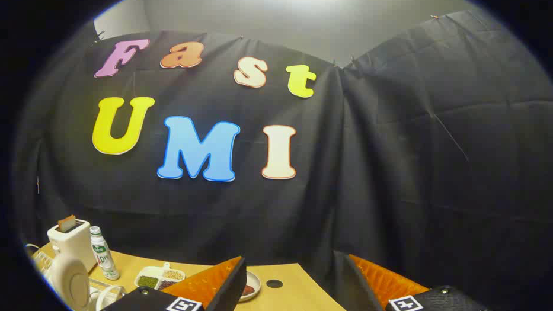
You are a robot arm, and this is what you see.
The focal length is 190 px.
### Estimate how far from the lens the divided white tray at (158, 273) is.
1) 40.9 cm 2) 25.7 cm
1

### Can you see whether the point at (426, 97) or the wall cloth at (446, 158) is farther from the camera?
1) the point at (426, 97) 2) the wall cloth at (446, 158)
1

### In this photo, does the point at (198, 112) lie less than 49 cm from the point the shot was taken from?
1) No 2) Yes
1

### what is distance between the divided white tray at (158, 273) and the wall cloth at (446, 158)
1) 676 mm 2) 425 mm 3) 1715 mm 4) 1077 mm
4

